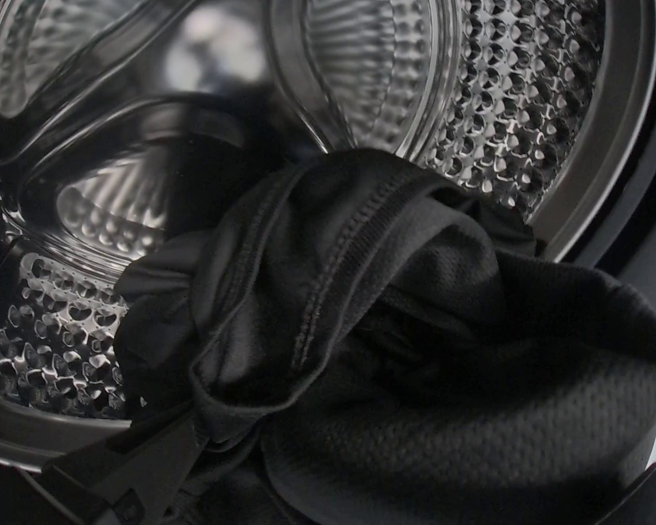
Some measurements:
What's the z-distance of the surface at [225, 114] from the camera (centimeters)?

16.8 cm

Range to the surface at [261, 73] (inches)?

6.1 in

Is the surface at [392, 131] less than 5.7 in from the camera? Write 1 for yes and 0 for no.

0

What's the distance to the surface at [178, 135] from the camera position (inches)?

6.4 in

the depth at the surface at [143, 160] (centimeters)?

16.1 cm

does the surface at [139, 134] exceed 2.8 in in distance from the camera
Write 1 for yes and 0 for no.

1

